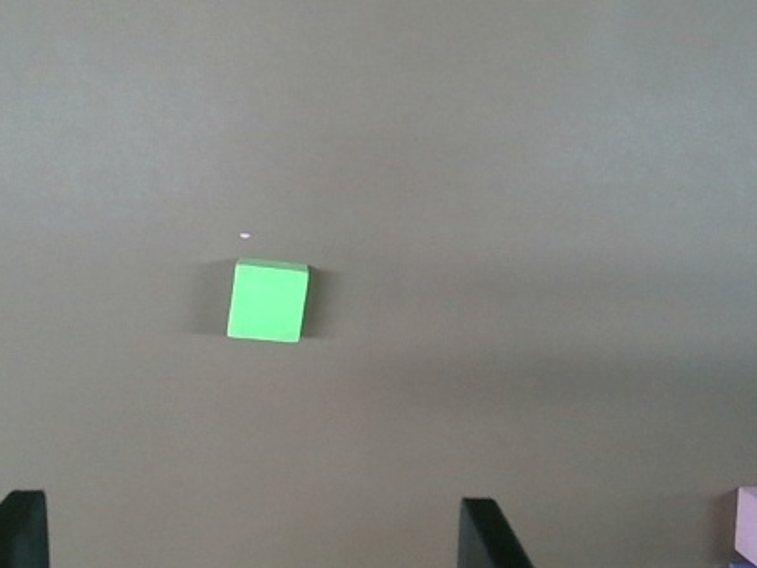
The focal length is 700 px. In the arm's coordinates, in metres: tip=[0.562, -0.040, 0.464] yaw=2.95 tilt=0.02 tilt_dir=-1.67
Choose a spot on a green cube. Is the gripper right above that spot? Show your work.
Green cube: at (266, 299)
Going straight down, the gripper lands at: (287, 310)
Error right in the picture ≈ -0.017 m
Error up in the picture ≈ 0.010 m
Picture right, in the arm's axes = (cos(yaw), sin(yaw)) = (cos(2.95), sin(2.95)) = (-0.982, 0.190)
Picture up, in the arm's axes = (-sin(yaw), cos(yaw)) = (-0.190, -0.982)
Move = error right × picture right + error up × picture up = -0.017 × (-0.982, 0.190) + 0.010 × (-0.190, -0.982) = (0.015, -0.013) m
Goal = tip + move = (0.562, -0.040) + (0.015, -0.013) = (0.577, -0.053) m
Distance to move = √(0.015² + (-0.013)²) = 0.01985 m
Lined up (within 0.02 m)? 0.01985 < 0.02, so yes
